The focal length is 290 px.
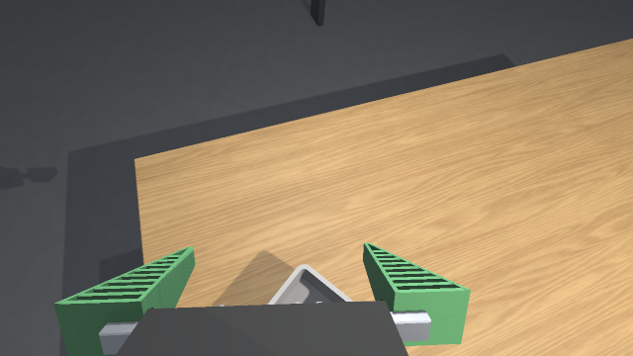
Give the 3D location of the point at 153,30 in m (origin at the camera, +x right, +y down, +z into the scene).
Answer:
(-0.959, -0.871, 1.714)

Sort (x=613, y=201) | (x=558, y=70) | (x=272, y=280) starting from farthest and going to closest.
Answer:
(x=558, y=70) > (x=613, y=201) > (x=272, y=280)

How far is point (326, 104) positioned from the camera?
1498 millimetres

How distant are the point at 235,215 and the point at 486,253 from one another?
1.431 ft

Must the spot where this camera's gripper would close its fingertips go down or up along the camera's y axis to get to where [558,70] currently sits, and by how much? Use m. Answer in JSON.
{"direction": "up", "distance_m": 0.327}

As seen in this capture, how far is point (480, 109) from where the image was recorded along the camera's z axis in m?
0.68

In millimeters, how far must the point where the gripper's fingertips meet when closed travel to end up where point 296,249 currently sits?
331

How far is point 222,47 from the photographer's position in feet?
5.49

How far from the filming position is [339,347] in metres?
0.08

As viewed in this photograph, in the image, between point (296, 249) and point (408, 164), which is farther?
point (408, 164)

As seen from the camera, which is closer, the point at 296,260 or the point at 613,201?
the point at 296,260

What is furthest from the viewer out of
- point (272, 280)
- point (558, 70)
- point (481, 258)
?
point (558, 70)

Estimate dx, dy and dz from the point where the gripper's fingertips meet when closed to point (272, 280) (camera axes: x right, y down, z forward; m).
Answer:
(-0.049, 0.118, 0.295)

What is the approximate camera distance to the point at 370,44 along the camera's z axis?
178.3 cm

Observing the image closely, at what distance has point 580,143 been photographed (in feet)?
2.11

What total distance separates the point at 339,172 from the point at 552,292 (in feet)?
1.32

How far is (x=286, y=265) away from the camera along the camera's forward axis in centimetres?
46.7

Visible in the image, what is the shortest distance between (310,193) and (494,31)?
2104mm

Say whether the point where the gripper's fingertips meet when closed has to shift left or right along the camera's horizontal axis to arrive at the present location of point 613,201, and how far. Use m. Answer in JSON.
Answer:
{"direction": "right", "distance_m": 0.604}

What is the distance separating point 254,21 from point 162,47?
571mm

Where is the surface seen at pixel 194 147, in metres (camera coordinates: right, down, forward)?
(-0.240, -0.059, 0.572)

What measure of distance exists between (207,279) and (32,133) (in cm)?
142.0

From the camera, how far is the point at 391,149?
601 millimetres

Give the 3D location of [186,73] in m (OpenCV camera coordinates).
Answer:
(-0.691, -0.554, 1.546)

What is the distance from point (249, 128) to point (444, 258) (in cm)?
110.7

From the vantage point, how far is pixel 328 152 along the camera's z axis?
1.927 feet
